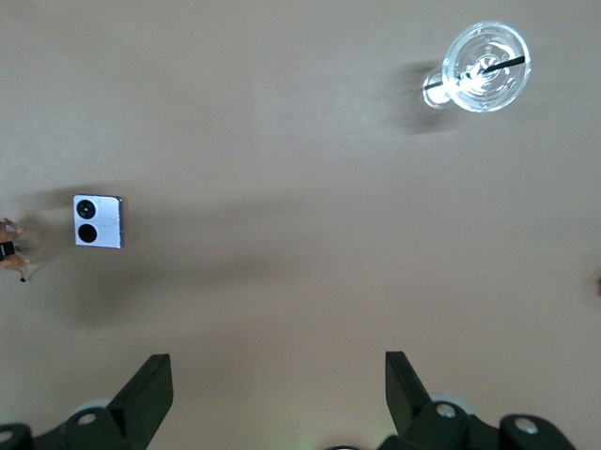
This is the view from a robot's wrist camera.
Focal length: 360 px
Point (242, 23) from the phone at pixel (98, 220), distance in cm? Roughly is fine.
38
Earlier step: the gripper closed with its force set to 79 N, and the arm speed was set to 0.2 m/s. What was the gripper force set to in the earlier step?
The gripper force was set to 79 N.
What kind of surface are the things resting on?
They are on a plain, smooth greyish-beige surface.
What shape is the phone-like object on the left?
It is rectangular, with two round black circles on its face.
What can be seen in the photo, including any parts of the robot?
A phone, a clear glass item, part of a brown figure, black gripper fingers
